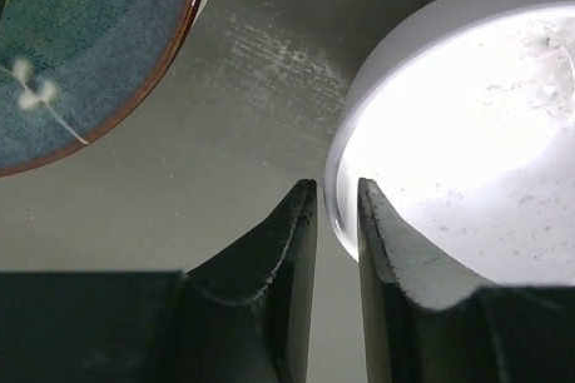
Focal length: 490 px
Query: With the dark teal speckled plate at (102, 9) as reference, answer right or left: where is the white bowl at (535, 120) in the image?
Result: Right.
Query: With the dark teal speckled plate at (102, 9) as the reference, is the white bowl at (535, 120) down or up on screen?
Result: Down.
